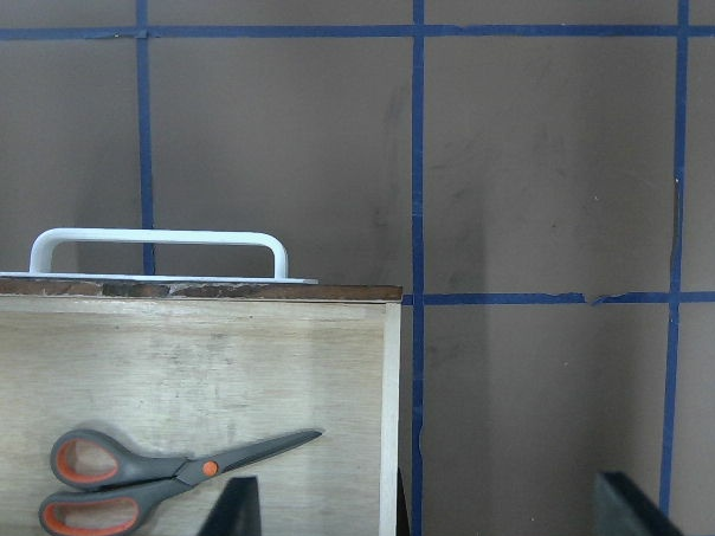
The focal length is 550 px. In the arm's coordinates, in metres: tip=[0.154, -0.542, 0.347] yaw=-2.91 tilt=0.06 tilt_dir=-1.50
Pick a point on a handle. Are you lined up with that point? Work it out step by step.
Handle: pixel (40, 260)
Spot straight below the gripper: (397, 362)
Offset right in the picture ≈ -0.234 m
Offset up in the picture ≈ 0.072 m
Picture right, in the arm's axes = (cos(yaw), sin(yaw)) = (cos(-2.91), sin(-2.91)) = (-0.973, -0.230)
Picture up, in the arm's axes = (-sin(yaw), cos(yaw)) = (0.230, -0.973)
Move = offset right × picture right + offset up × picture up = -0.234 × (-0.973, -0.230) + 0.072 × (0.230, -0.973) = (0.244, -0.016) m
Goal = tip + move = (0.154, -0.542) + (0.244, -0.016) = (0.398, -0.558) m
Length of the move = √(0.244² + (-0.016)²) = 0.245 m
Lined up (within 0.02 m)? 0.245 ≥ 0.02, so no
